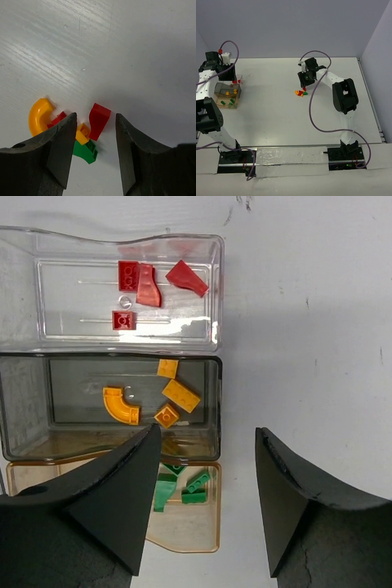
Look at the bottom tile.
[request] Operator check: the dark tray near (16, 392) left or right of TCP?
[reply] left
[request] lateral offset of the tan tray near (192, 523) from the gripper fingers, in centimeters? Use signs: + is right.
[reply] -1.9
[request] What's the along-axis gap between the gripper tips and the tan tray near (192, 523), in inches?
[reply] 0.5
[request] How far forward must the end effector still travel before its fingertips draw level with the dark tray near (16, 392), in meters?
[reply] 0.073
